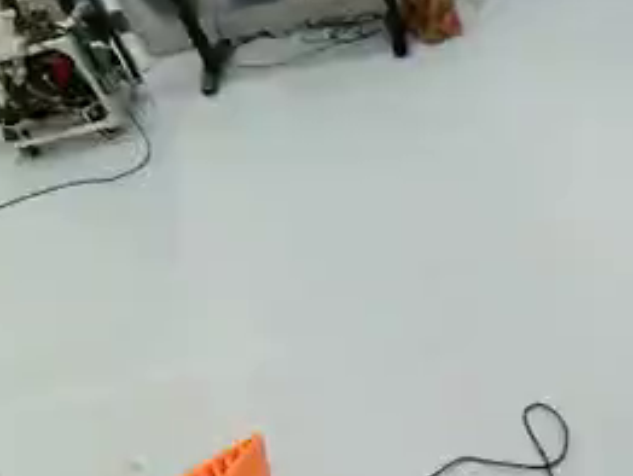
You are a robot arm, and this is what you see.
How far away does point 448,363 sit from the point where this was shot (meters)?
Answer:
1.39 m
I'm wondering how far point 13,83 is from point 54,421. Report lengths in meters.
Answer:
1.66 m
Is distance camera to point 508,30 smaller than 5 m?
Answer:
yes
Distance, point 279,30 to point 508,30 (meters)?
Answer:
1.24 m
So is point 54,421 further from the camera than 0.8 m, would you say?
Answer:
yes
Need depth of point 204,356 from the camera. Report lengths in meters.
Answer:
1.69 m
What is the distance between the camera and point 13,83 (meters)?
Answer:
2.87 m
How far into the scene is point 279,30, counting from the camera (meters)?
Answer:
3.45 m
